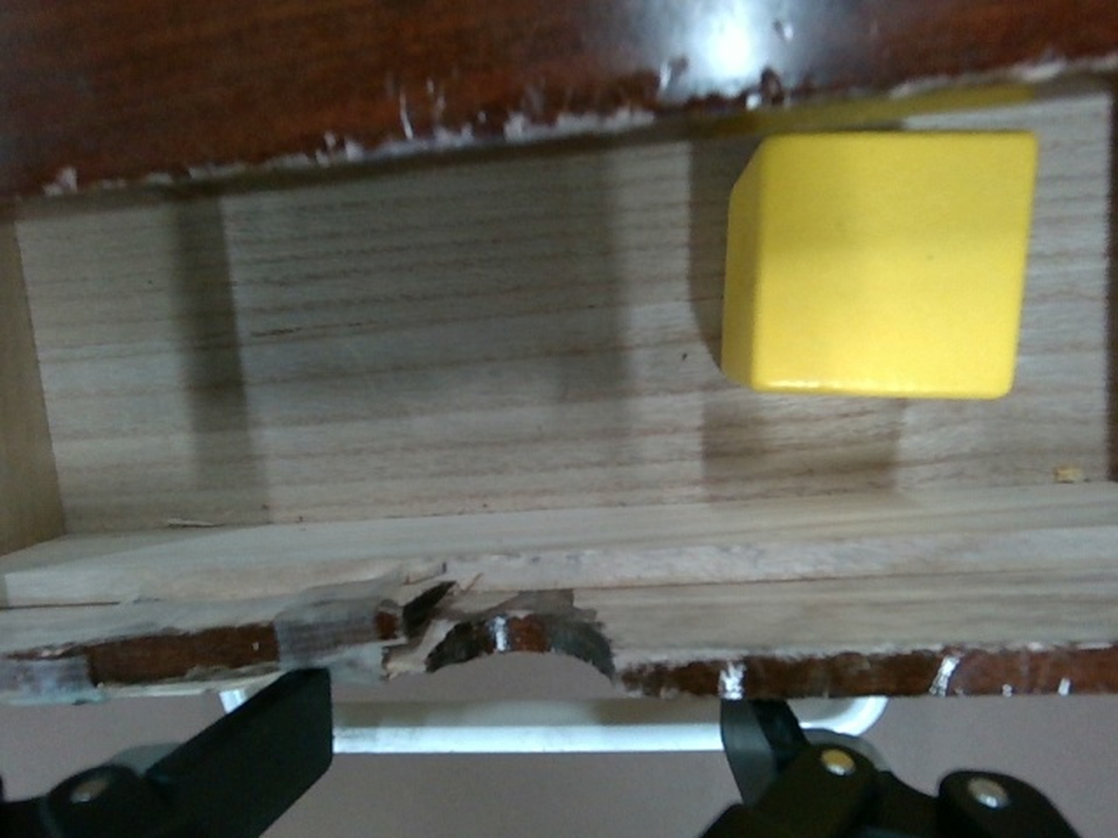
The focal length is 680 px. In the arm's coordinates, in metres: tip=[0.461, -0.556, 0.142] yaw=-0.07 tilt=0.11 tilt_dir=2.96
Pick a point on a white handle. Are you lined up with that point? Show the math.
White handle: pixel (577, 737)
Going straight down, the gripper lands at: (541, 632)
Gap right in the picture ≈ 0.011 m
Gap up in the picture ≈ -0.025 m
Picture right, in the arm's axes = (cos(yaw), sin(yaw)) = (cos(-0.07), sin(-0.07)) = (0.998, -0.070)
Picture up, in the arm's axes = (-sin(yaw), cos(yaw)) = (0.070, 0.998)
Move = gap right × picture right + gap up × picture up = 0.011 × (0.998, -0.070) + (-0.025) × (0.070, 0.998) = (0.009, -0.026) m
Target = tip + move = (0.461, -0.556) + (0.009, -0.026) = (0.470, -0.582) m
Distance to move = √(0.009² + (-0.026)²) = 0.028 m
Lined up (within 0.02 m)? 0.028 ≥ 0.02, so no
